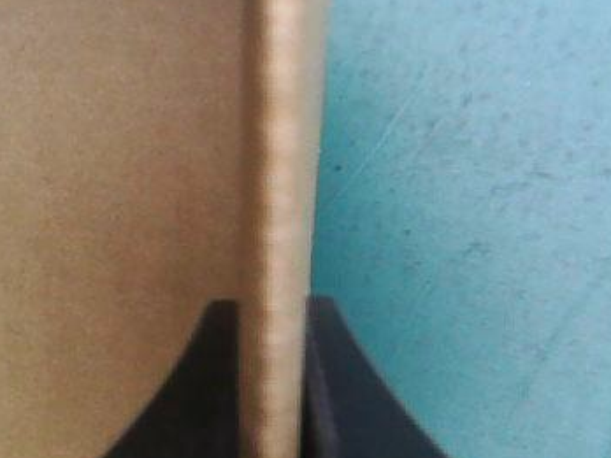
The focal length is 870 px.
> Please tell me the depth of the teal-green cover at (578, 106) as seen from the camera.
~11.1 in
> is the spot at pixel (553, 178) closer than 5 in to the camera
Return a boolean.
false
> Depth estimate for the spot at pixel (446, 39), please.
~11.2 in
